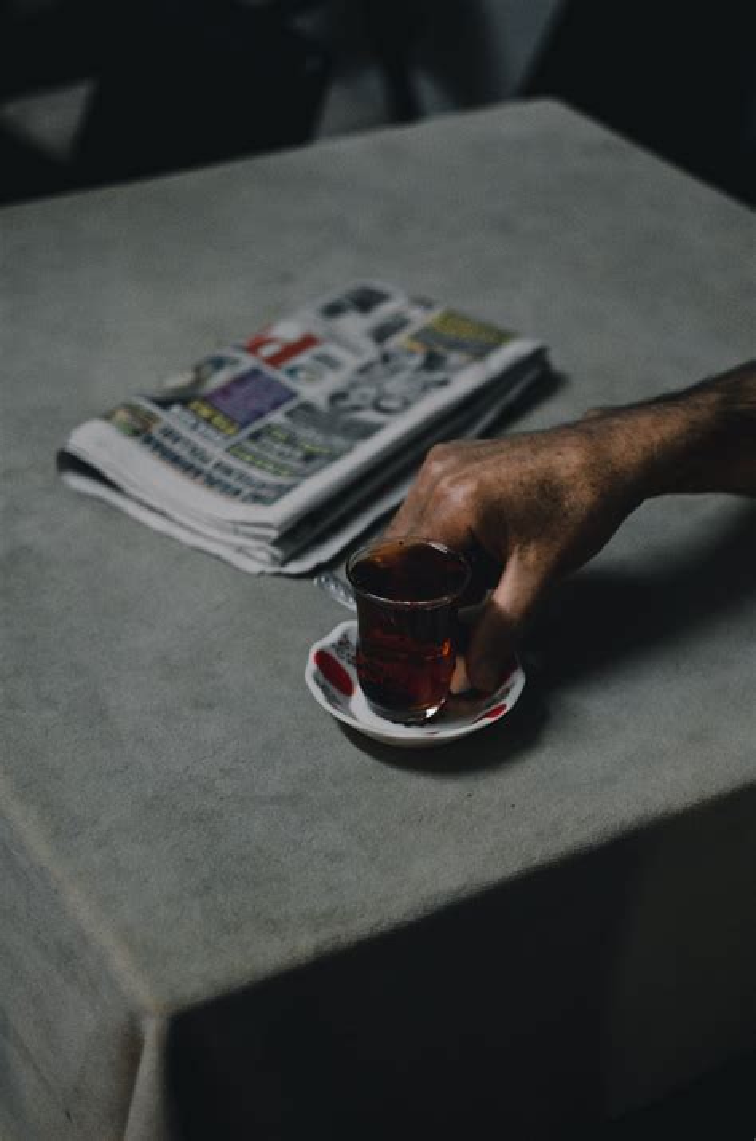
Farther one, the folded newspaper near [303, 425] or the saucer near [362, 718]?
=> The folded newspaper
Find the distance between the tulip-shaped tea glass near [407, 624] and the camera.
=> Approximately 1.007 metres
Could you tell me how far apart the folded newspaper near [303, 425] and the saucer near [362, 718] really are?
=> Approximately 0.268 metres
